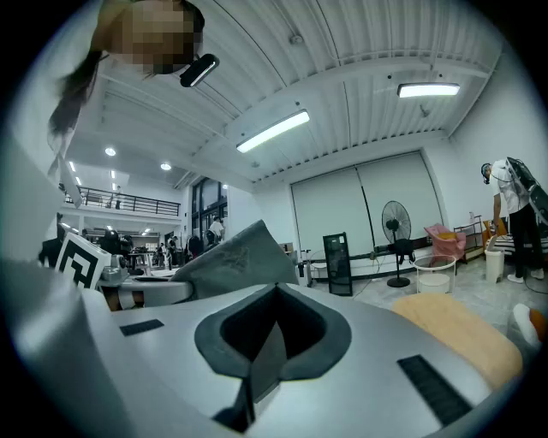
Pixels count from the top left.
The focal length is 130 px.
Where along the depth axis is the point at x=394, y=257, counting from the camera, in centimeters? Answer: 209.2
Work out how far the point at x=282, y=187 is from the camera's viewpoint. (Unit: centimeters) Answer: 353.2
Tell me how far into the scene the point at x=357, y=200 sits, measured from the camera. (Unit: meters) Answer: 2.733
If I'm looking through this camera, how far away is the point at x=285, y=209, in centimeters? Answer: 343.1
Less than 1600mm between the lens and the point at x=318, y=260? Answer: nope
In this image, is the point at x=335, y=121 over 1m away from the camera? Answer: yep
